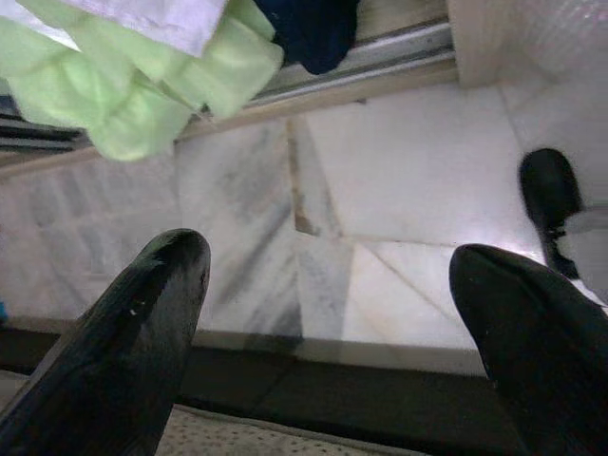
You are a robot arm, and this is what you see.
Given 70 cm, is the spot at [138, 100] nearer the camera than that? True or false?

True

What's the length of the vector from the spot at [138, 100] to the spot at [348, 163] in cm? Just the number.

36.1

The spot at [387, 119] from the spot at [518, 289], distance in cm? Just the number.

58.8

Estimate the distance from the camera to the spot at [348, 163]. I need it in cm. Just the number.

66.0

